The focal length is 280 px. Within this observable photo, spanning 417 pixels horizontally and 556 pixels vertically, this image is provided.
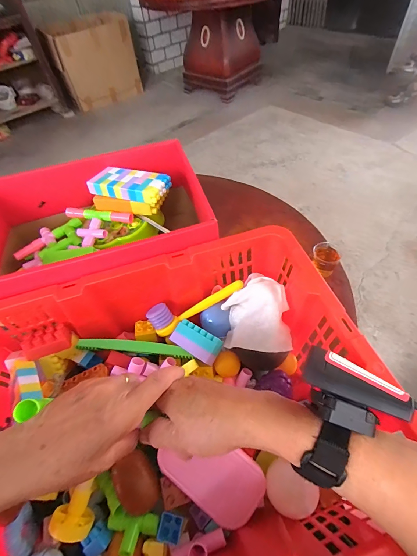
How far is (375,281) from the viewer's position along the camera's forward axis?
3.661 ft

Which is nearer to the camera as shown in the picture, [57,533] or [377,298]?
[57,533]

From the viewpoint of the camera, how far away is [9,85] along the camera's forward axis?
188.3 centimetres

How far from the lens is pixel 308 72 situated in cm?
220.6

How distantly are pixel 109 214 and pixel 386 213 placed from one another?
1.284m

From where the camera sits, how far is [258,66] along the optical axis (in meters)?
2.065

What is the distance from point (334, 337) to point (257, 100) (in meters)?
2.257

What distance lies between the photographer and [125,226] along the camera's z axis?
1.723 ft

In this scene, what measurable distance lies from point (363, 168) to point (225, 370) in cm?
160.3

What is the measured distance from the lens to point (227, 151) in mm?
1769

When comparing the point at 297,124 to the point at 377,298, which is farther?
the point at 297,124

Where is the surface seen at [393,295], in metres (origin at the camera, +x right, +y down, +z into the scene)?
(0.716, 0.066, 1.072)

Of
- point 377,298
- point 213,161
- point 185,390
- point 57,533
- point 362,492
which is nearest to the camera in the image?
point 362,492

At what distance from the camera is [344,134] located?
65.07 inches

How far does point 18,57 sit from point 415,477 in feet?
8.007

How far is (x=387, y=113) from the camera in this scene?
1772mm

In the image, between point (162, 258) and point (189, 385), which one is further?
point (162, 258)

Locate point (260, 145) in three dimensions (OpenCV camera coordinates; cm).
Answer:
(33.0, -84.4, 175.5)

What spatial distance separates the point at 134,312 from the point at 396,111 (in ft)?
7.155

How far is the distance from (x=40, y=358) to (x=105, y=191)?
0.299 meters

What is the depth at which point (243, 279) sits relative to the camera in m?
0.441

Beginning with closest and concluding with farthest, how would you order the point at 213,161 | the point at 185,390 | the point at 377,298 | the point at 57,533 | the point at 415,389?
the point at 185,390 < the point at 57,533 < the point at 415,389 < the point at 377,298 < the point at 213,161

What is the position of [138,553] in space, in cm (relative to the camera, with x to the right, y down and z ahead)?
(-7.5, 29.3, 29.4)
